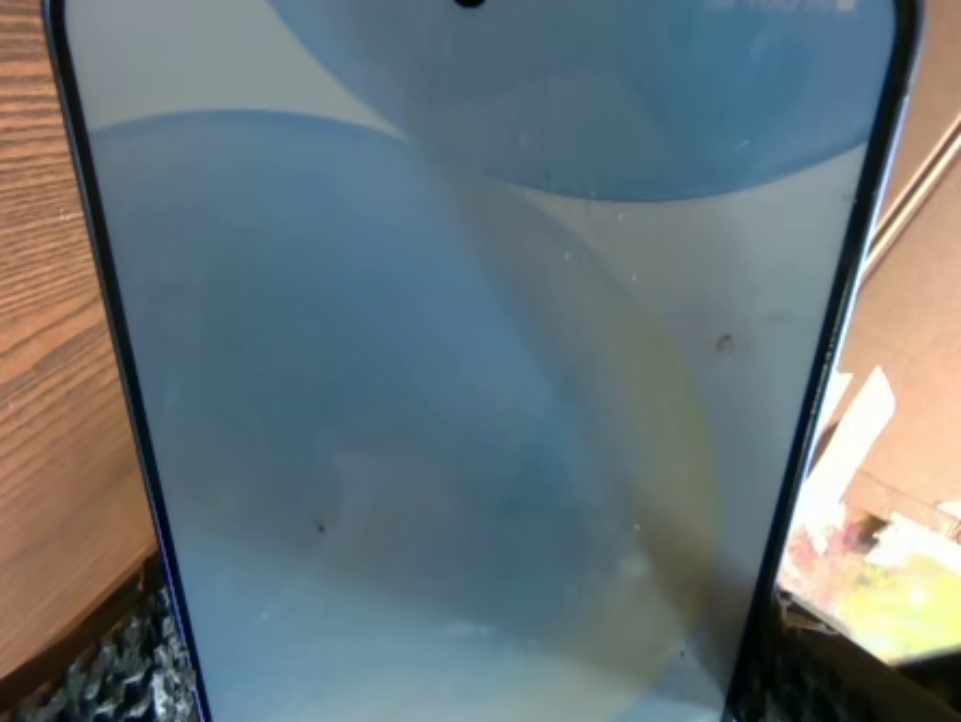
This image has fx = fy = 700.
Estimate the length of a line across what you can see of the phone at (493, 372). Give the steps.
True size ≈ 7.3 cm
Opposite edges: (121, 372), (826, 372)
Size in pixels = 826 - 121 = 705 px
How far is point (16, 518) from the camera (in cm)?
25.5
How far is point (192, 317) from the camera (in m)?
0.07
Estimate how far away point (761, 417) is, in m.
0.07
